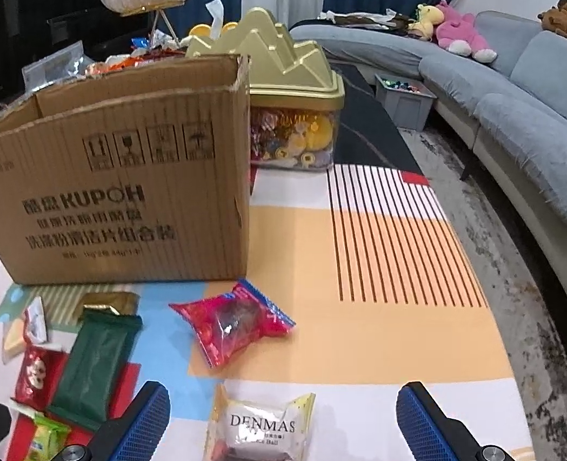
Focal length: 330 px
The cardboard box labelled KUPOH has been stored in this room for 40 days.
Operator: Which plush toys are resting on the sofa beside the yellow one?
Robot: A pink plush toy
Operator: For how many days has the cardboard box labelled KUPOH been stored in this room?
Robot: 40 days
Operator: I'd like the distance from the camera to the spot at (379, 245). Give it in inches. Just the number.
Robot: 12.0
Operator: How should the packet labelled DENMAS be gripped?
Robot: Gently, to avoid crushing its contents
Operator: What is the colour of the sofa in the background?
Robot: The sofa is greyish blue.
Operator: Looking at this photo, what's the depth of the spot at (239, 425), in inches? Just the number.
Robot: 5.9
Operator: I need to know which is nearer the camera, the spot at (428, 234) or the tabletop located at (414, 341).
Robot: tabletop located at (414, 341)
